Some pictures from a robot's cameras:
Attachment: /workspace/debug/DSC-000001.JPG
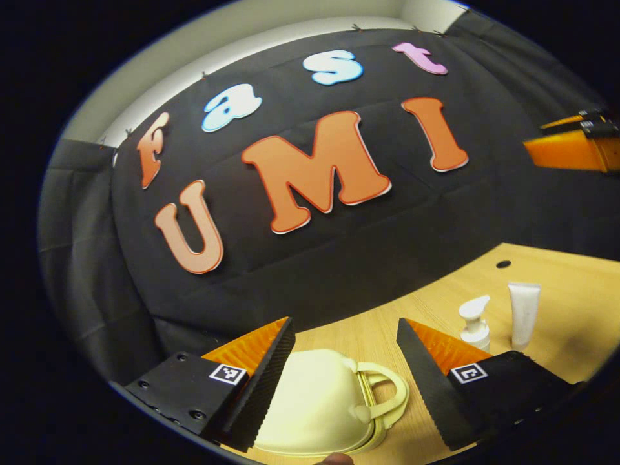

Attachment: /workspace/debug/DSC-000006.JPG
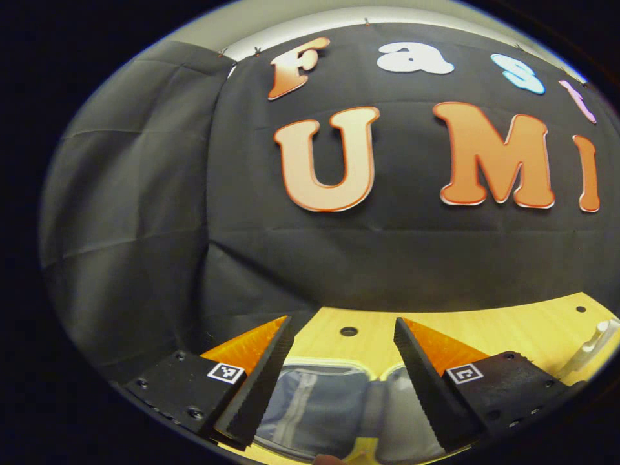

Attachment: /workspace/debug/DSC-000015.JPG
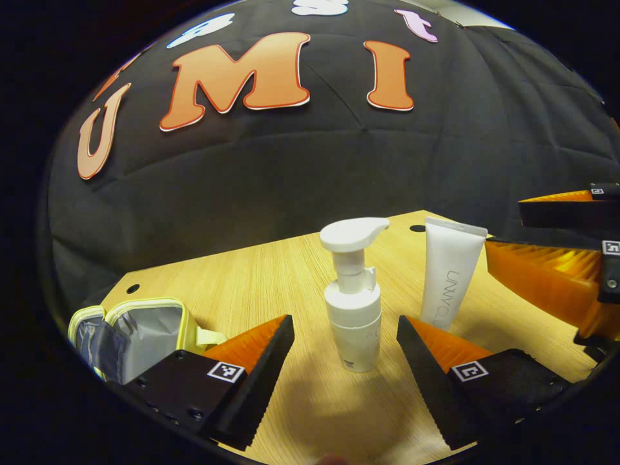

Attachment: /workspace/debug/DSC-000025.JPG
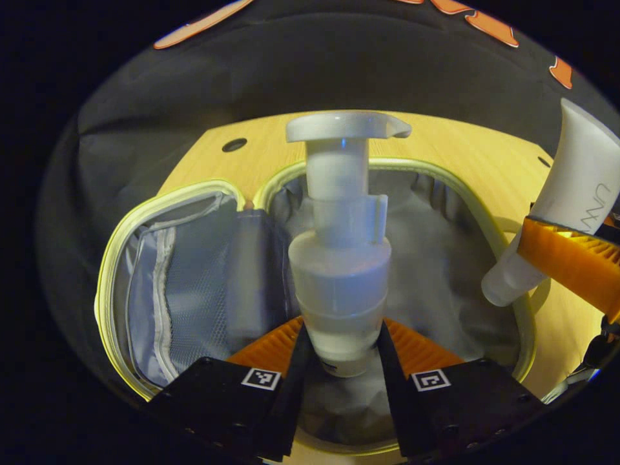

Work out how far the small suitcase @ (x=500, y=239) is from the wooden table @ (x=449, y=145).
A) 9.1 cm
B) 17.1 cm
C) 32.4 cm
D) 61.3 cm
C)
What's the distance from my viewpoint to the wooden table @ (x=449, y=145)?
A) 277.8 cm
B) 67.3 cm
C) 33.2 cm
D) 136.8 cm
C)
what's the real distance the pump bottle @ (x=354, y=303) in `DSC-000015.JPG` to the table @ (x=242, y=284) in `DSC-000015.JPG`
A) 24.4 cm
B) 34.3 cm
B)
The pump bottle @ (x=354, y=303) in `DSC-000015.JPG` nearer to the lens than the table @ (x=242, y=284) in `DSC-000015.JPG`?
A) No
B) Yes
B)
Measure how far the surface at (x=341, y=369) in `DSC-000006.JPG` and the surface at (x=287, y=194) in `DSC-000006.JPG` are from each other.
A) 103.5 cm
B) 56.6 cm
B)
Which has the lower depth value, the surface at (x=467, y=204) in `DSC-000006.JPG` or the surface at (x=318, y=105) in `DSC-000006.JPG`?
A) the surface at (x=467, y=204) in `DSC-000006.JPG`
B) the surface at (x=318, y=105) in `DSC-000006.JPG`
A)
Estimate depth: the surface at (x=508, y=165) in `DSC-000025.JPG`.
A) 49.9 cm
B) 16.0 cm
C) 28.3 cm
C)
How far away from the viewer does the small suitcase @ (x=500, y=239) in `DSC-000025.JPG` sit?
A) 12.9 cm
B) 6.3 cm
A)
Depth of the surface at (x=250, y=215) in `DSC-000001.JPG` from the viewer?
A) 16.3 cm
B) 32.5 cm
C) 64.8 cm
C)
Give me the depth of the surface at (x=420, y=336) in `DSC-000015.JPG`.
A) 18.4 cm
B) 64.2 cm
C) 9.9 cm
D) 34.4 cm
C)
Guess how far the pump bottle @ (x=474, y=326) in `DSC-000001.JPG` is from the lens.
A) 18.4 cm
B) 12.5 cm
A)
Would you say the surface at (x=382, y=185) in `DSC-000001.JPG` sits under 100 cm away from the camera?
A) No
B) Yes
B)
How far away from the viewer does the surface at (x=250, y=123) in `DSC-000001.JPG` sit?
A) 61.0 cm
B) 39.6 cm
A)
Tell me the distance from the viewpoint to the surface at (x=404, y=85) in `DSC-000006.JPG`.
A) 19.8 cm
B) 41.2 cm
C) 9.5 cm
B)
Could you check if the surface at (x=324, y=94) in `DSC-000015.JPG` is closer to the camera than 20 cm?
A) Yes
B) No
B)
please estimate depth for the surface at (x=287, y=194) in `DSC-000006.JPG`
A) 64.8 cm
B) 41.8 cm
A)
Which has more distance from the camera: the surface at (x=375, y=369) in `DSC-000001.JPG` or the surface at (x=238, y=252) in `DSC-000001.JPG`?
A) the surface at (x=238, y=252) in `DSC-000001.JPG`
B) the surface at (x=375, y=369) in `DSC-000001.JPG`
A)
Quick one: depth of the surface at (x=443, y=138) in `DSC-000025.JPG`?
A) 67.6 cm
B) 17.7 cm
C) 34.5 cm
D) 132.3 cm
C)
